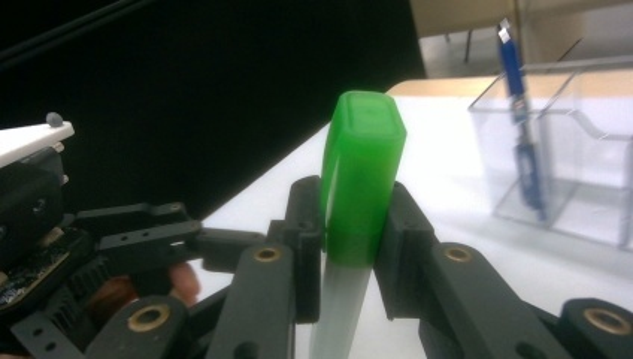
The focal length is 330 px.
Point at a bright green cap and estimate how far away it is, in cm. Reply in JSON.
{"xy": [368, 130], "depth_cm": 7.5}
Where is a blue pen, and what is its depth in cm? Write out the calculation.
Position in the image: (530, 183)
Edge pixels: (501, 23), (536, 211)
Apparent size = sqrt((536 - 501)**2 + (211 - 23)**2) = 191 px
True size ~ 13.7 cm
Distance from the camera = focal length * true size / apparent size = 330 * 13.7 / 191 = 23.7 cm
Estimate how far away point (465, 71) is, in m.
2.043
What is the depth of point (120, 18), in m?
0.808
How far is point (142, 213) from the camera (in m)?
0.175
